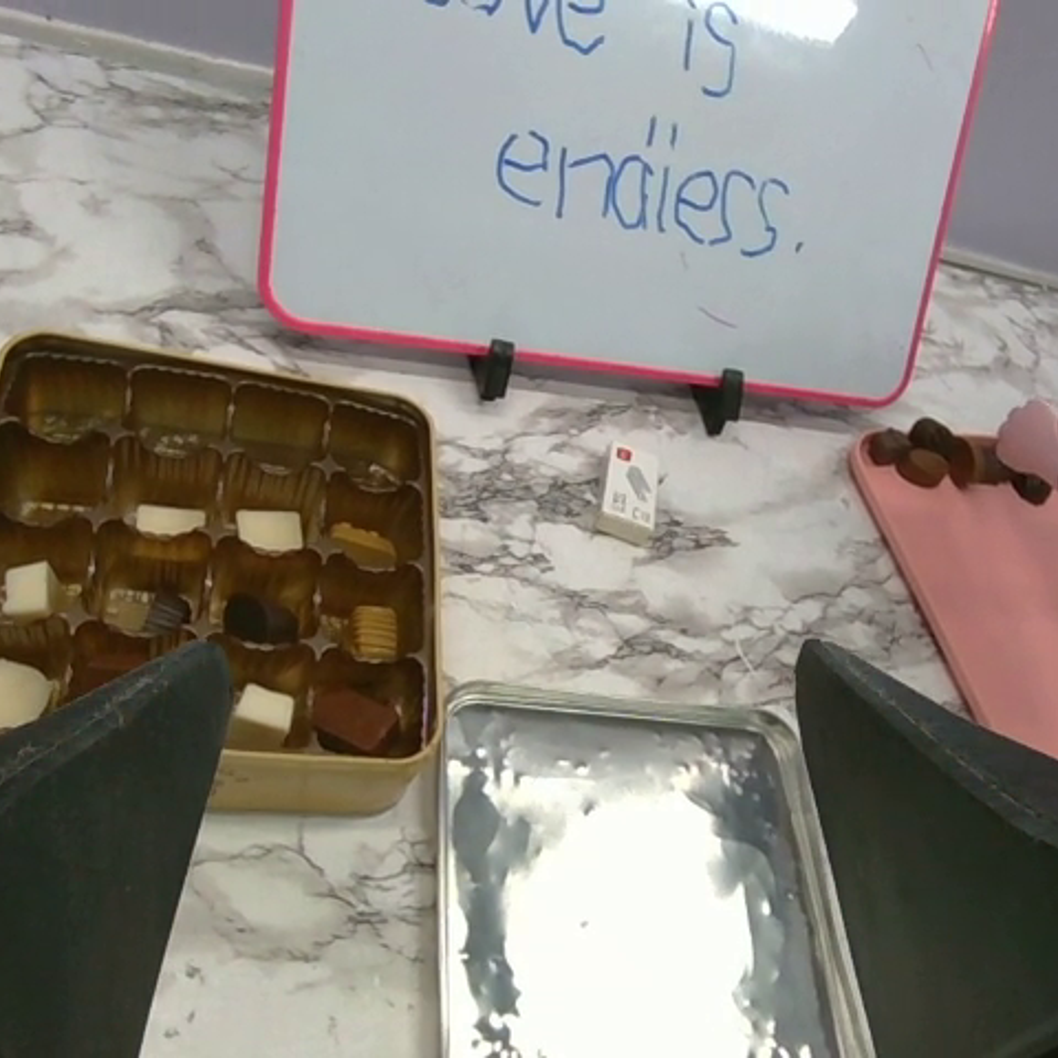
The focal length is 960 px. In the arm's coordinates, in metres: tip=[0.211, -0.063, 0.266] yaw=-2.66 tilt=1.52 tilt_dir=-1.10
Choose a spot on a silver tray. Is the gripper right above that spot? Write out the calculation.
Silver tray: pixel (640, 935)
Spot straight below the gripper: (279, 1000)
Error right in the image ~ 0.144 m
Error up in the image ~ 0.035 m
Image right, in the arm's axes = (cos(yaw), sin(yaw)) = (cos(-2.66), sin(-2.66)) = (-0.886, -0.463)
Image up, in the arm's axes = (-sin(yaw), cos(yaw)) = (0.463, -0.886)
Move = error right * image right + error up * image up = 0.144 * (-0.886, -0.463) + 0.035 * (0.463, -0.886) = (-0.111, -0.098) m
New position = tip + move = (0.211, -0.063) + (-0.111, -0.098) = (0.100, -0.161) m
Distance to move = sqrt((-0.111)**2 + (-0.098)**2) = 0.148 m
Lined up (within 0.02 m)? 0.148 >= 0.02, so no
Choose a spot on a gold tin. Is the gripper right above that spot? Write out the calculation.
Gold tin: pixel (122, 428)
Spot straight below the gripper: (279, 1000)
Error right in the image ~ -0.103 m
Error up in the image ~ 0.193 m
Image right, in the arm's axes = (cos(yaw), sin(yaw)) = (cos(-2.66), sin(-2.66)) = (-0.886, -0.463)
Image up, in the arm's axes = (-sin(yaw), cos(yaw)) = (0.463, -0.886)
Move = error right * image right + error up * image up = -0.103 * (-0.886, -0.463) + 0.193 * (0.463, -0.886) = (0.181, -0.123) m
New position = tip + move = (0.211, -0.063) + (0.181, -0.123) = (0.392, -0.186) m
Distance to move = sqrt(0.181**2 + (-0.123)**2) = 0.219 m
Lined up (within 0.02 m)? 0.219 >= 0.02, so no
